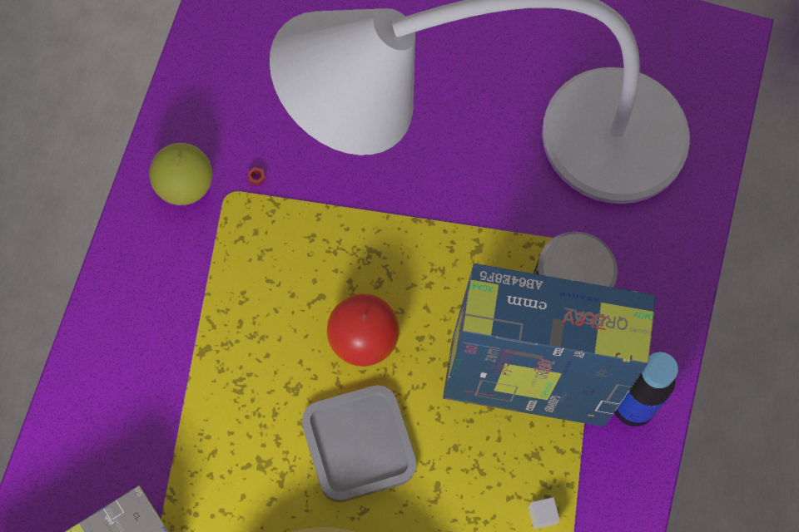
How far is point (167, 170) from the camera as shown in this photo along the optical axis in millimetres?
1511

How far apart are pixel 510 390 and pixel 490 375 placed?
0.135 feet

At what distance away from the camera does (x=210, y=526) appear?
56.85 inches

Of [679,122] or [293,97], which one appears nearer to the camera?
[293,97]

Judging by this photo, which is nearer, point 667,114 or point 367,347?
point 367,347

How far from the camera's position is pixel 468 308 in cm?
131.6

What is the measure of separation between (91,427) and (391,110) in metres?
0.428

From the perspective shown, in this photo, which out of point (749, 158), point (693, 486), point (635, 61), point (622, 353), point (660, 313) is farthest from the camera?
point (749, 158)

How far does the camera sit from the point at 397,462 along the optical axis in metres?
1.472

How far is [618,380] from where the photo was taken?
4.464 feet

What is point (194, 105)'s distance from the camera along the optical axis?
1.598 metres

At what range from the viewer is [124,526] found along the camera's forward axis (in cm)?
135.4

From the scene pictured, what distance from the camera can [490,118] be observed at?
1.612 metres

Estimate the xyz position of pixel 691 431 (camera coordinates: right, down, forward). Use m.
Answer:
(0.433, 0.246, 2.313)

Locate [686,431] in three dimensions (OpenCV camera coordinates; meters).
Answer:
(0.277, 0.160, 1.505)

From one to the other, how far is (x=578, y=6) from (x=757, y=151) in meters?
1.245

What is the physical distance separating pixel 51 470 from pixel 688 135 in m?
0.717
